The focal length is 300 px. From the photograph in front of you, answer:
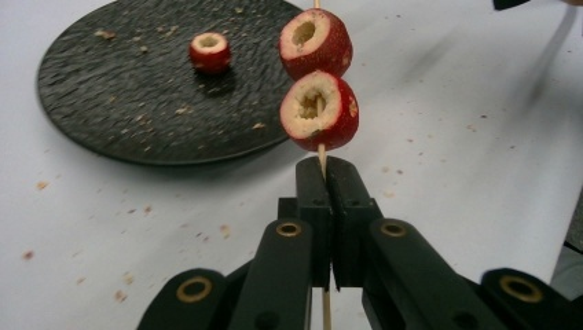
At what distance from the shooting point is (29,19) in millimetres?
266

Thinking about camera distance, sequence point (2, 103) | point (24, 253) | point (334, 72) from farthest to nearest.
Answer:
point (2, 103), point (24, 253), point (334, 72)

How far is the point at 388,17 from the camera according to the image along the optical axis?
12.35 inches

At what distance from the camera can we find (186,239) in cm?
15.9

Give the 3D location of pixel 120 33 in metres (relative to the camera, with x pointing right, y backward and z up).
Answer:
(-0.138, -0.238, 0.106)

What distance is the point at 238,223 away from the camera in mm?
167

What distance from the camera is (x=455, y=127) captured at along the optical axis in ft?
0.733

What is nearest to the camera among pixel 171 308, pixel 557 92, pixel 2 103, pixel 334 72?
pixel 171 308

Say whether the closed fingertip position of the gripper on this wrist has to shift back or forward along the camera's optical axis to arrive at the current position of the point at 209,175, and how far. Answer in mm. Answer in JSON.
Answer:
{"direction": "forward", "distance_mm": 70}

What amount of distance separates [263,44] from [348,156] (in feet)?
0.405

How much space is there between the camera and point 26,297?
0.453 feet

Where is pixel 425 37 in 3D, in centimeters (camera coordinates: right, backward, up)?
(13.3, -29.4, 12.7)

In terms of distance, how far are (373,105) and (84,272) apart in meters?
0.211

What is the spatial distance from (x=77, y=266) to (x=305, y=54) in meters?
0.150

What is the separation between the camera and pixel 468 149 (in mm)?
211

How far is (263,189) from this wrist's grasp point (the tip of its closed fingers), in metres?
0.073

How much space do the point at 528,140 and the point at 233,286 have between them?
0.821 feet

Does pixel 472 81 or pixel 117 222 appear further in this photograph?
pixel 472 81

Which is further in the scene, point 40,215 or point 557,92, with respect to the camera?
point 557,92

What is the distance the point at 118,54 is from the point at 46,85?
0.186ft

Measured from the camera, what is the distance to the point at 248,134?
0.182 meters

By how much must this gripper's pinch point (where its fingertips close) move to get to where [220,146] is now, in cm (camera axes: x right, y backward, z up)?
(-5.1, -6.0, 1.8)

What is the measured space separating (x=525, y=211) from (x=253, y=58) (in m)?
0.217

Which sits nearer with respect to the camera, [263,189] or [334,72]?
[334,72]

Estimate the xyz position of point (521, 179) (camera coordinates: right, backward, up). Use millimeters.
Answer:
(154, -198, -9)

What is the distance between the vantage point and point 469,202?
185mm

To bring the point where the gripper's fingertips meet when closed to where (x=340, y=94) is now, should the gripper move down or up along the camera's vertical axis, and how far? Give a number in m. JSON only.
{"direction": "up", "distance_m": 0.029}
